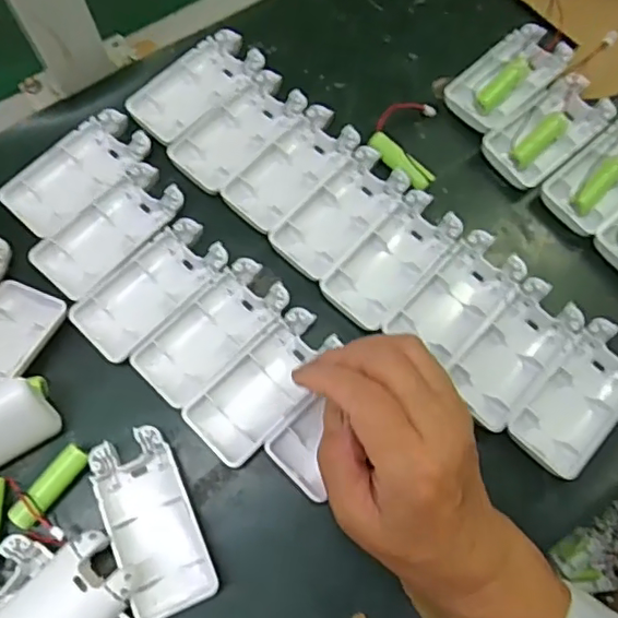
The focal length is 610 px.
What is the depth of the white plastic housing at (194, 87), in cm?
42.5
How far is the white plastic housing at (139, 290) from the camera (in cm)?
37.3
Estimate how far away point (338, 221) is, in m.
0.385
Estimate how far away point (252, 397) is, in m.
0.349
